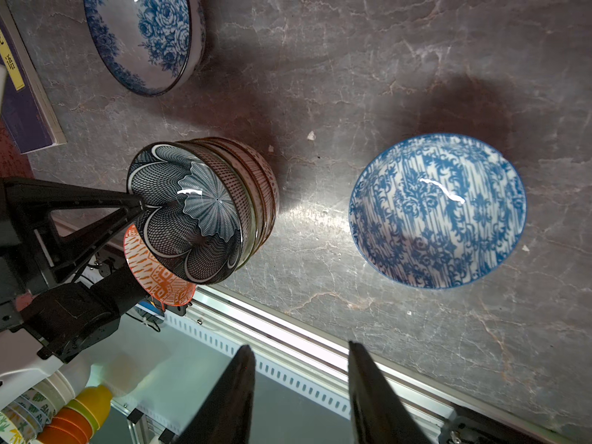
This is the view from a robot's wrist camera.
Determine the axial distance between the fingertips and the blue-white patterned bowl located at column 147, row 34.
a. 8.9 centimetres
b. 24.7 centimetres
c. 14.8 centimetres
b. 24.7 centimetres
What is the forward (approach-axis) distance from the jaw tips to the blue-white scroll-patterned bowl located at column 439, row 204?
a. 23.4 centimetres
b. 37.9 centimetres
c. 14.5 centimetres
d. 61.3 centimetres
c. 14.5 centimetres
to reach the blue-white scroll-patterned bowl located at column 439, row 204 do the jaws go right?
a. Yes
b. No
a. Yes
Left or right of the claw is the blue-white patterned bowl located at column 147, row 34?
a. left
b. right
a. left
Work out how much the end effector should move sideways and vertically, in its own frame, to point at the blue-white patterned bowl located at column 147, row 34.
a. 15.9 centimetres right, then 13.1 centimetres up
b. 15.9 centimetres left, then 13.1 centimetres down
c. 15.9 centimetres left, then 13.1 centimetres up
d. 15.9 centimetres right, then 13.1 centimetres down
c. 15.9 centimetres left, then 13.1 centimetres up
